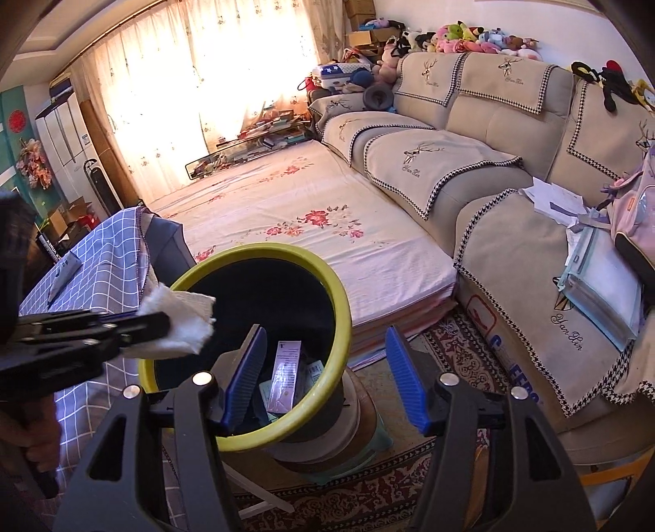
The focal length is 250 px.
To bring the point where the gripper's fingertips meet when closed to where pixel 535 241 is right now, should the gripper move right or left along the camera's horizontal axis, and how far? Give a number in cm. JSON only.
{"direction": "right", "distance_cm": 52.9}

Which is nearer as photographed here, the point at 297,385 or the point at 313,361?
the point at 297,385

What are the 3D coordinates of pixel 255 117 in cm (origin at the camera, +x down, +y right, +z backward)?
(-158.9, -73.8, -224.3)

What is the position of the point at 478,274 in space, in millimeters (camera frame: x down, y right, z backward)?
(21, 449, -638)

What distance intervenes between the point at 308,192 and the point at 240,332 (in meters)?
1.180

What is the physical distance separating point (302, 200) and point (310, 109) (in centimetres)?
123.4

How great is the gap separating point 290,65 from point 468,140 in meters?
2.070

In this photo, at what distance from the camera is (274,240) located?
112.7 centimetres

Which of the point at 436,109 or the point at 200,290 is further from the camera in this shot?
the point at 436,109

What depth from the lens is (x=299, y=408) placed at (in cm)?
16.0

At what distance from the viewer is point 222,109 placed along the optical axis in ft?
6.783

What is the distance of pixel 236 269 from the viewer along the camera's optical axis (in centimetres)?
30.5

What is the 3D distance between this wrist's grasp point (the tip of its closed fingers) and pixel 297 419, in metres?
0.078

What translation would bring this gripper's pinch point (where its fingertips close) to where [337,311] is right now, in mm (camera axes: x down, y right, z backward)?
(1, 10, -84)

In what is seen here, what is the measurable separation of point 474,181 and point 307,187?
98.7 centimetres

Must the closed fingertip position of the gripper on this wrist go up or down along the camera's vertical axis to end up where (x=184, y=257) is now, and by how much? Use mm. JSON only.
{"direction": "up", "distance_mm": 60}

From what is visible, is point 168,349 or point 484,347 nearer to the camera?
point 168,349

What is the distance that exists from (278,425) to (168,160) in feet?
9.556

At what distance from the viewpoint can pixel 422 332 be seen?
0.882 m

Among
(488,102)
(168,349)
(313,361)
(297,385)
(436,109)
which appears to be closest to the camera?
(168,349)

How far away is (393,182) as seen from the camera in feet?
3.321

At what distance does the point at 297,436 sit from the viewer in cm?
31.3

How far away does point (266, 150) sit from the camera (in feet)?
7.130

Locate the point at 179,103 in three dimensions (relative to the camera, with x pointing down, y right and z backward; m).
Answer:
(-1.679, -1.495, -1.842)

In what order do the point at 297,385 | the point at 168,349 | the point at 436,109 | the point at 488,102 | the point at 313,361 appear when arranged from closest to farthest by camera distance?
the point at 168,349 → the point at 297,385 → the point at 313,361 → the point at 488,102 → the point at 436,109

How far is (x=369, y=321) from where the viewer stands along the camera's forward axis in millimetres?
750

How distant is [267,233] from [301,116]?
68.70 inches
